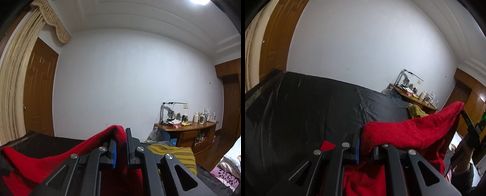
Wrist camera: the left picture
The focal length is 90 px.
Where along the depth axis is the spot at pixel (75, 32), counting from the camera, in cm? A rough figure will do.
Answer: 151 cm
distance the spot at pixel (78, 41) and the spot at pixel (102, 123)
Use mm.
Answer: 1850 mm
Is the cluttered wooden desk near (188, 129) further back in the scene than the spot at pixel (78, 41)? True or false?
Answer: false
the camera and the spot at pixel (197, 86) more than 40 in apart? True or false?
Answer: true
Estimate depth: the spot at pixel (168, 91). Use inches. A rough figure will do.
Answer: 70 in
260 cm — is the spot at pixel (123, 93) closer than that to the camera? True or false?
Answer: true
